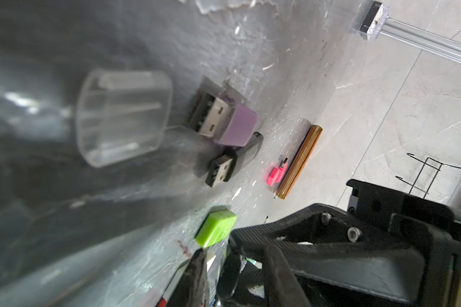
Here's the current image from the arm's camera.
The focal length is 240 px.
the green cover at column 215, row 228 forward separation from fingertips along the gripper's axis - 1.6 inches
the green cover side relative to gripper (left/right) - left
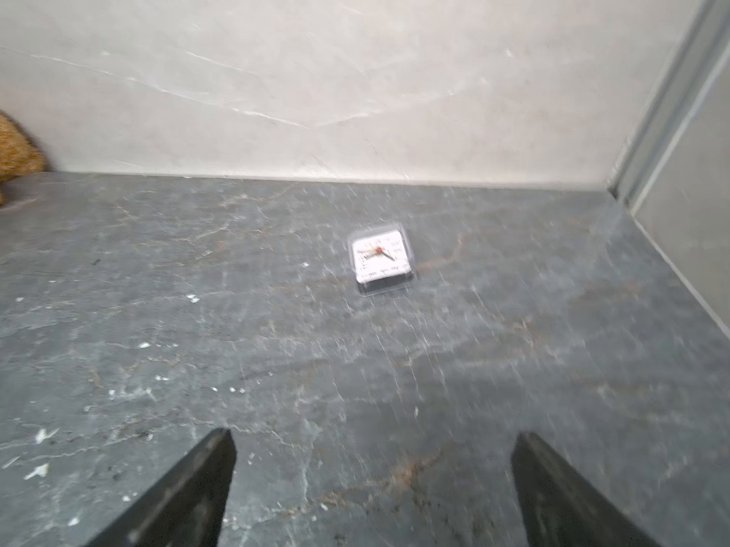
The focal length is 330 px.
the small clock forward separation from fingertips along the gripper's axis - 9.1 inches
